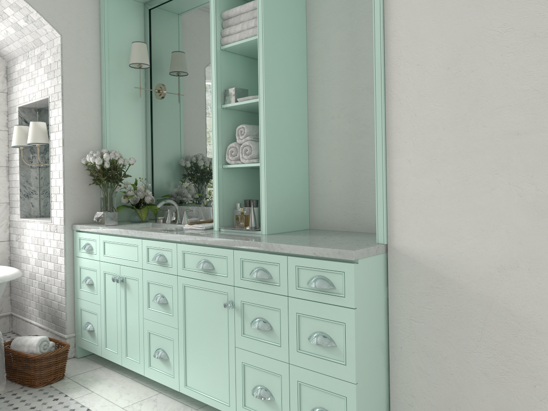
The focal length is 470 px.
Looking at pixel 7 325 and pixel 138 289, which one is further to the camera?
pixel 7 325

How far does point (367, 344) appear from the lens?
90.1 inches

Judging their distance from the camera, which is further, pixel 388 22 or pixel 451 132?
pixel 388 22

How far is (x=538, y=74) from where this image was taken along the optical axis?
196cm

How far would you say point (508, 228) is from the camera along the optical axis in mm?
2042

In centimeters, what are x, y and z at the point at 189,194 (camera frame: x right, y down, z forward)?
(-74, 8, 415)

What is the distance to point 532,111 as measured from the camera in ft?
6.48

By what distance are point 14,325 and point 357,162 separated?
3935 mm

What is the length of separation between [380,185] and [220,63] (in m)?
1.51

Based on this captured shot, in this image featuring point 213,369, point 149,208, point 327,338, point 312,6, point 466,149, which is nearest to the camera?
point 466,149

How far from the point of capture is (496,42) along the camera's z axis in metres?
2.06

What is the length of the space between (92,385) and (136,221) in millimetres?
1342

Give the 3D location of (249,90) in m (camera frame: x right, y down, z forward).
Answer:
(-0.18, -0.70, 3.49)

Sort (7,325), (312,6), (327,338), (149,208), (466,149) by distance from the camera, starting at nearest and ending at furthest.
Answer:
(466,149), (327,338), (312,6), (149,208), (7,325)

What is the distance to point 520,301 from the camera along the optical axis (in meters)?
2.01

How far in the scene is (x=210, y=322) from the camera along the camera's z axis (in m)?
2.89

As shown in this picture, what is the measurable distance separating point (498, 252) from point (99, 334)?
306cm

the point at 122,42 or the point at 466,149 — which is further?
the point at 122,42

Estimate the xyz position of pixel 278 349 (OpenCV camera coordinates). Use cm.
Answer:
(2, 87, 252)

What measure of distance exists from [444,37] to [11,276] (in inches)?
145

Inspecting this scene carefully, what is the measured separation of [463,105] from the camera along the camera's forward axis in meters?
2.16

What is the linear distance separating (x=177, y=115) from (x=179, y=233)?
1.48 meters

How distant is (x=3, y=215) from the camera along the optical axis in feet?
15.6
